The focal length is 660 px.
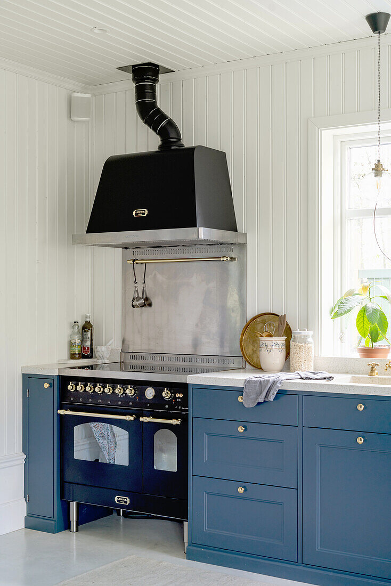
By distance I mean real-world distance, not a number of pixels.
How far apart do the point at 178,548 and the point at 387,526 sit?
3.83 ft

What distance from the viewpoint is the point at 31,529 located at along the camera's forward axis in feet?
12.5

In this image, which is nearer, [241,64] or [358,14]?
[358,14]

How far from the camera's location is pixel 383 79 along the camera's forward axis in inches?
134

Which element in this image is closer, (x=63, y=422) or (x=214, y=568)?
(x=214, y=568)

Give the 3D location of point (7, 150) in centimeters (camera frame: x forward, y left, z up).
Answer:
(386, 110, 83)

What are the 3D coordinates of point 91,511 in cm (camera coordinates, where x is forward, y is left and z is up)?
(392, 62, -129)

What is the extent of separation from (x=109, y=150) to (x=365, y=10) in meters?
1.90

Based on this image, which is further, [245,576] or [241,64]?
[241,64]

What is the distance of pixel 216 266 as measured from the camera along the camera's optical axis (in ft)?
12.8

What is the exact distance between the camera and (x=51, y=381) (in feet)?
12.4

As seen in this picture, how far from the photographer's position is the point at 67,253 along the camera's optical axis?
14.1ft

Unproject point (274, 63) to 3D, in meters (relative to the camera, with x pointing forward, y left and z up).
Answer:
(3.74, -0.44, 1.30)

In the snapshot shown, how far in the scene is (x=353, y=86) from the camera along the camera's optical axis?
350 cm

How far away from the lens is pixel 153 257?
416 cm

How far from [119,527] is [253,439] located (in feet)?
3.93

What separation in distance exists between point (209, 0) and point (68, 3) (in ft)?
2.16

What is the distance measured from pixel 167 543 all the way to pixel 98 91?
9.36 ft

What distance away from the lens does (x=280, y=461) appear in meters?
3.05

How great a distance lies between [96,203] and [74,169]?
592 mm

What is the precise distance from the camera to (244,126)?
384cm
